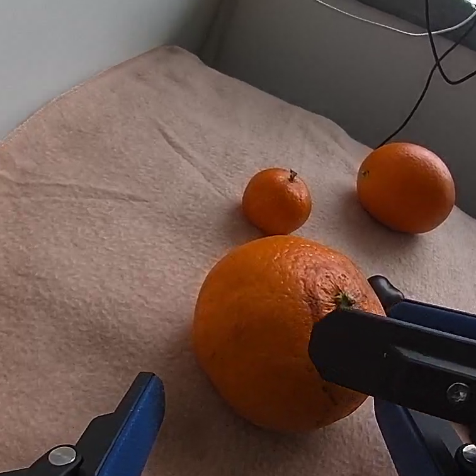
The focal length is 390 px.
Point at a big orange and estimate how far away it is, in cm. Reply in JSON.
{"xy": [263, 297], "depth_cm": 11.5}
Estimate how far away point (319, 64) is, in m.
0.416
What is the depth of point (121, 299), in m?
0.142
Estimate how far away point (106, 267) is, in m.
0.149
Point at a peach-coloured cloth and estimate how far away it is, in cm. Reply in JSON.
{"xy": [50, 274], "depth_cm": 13.3}
